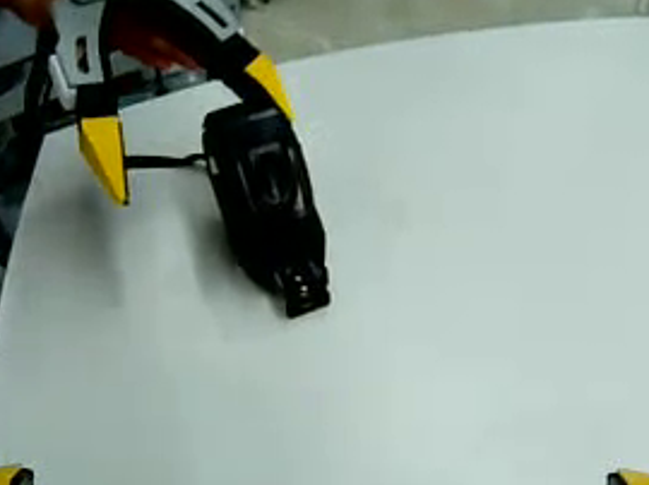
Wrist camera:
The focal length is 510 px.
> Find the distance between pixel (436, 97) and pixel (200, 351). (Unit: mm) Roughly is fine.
343 millimetres
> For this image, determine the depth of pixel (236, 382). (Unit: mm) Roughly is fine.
232 millimetres
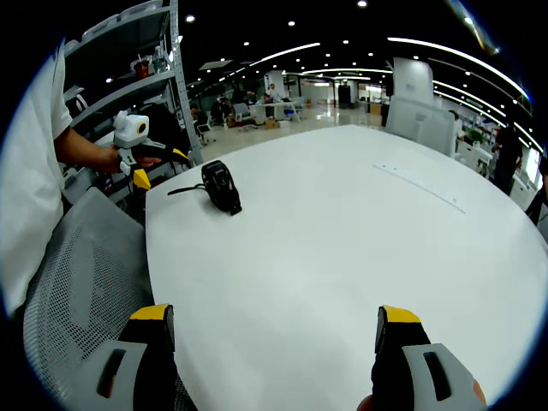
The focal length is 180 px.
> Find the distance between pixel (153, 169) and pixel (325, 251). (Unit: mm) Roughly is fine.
1230 millimetres
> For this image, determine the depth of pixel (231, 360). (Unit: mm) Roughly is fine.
131 millimetres
